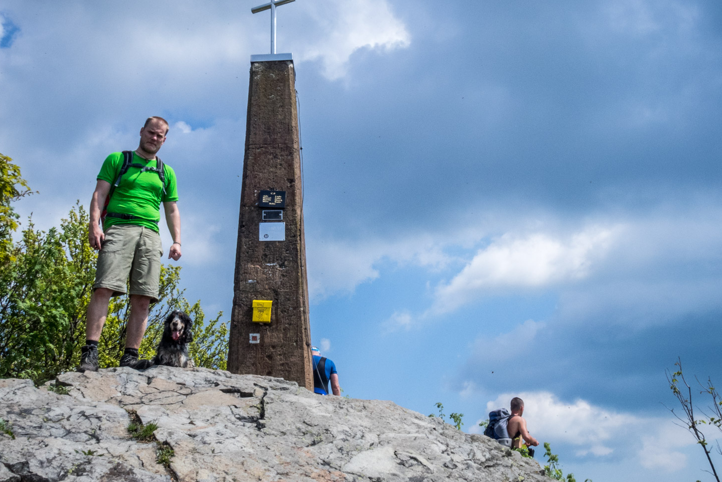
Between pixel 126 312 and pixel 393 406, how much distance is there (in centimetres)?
761

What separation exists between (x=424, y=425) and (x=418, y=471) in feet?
3.20

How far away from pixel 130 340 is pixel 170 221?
3.86 ft

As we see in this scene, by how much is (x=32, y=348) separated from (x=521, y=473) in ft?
26.9

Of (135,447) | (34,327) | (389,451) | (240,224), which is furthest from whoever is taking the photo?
(34,327)

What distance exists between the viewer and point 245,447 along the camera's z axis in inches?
173

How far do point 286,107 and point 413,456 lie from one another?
4550mm

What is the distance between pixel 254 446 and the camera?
4456mm

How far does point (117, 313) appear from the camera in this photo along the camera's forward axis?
11.7m

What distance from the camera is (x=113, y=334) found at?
11382 millimetres

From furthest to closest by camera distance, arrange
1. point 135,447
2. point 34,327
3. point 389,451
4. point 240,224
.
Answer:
point 34,327 → point 240,224 → point 389,451 → point 135,447

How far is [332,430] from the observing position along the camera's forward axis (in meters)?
4.99

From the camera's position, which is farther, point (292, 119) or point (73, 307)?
point (73, 307)

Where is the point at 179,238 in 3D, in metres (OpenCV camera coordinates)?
(-1.74, -0.02, 6.07)

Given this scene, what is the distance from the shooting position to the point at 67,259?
11438mm

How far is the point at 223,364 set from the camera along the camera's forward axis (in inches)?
524

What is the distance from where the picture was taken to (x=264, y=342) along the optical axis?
678 centimetres

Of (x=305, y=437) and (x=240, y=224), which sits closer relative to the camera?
(x=305, y=437)

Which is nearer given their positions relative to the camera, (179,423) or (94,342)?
(179,423)

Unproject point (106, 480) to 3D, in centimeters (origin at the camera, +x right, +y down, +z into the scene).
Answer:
(-144, 136, 361)

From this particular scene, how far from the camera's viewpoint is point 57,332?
33.9 feet

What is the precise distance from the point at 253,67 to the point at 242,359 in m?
3.72

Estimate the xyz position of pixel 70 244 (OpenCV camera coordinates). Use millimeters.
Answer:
(-5368, 76, 11822)
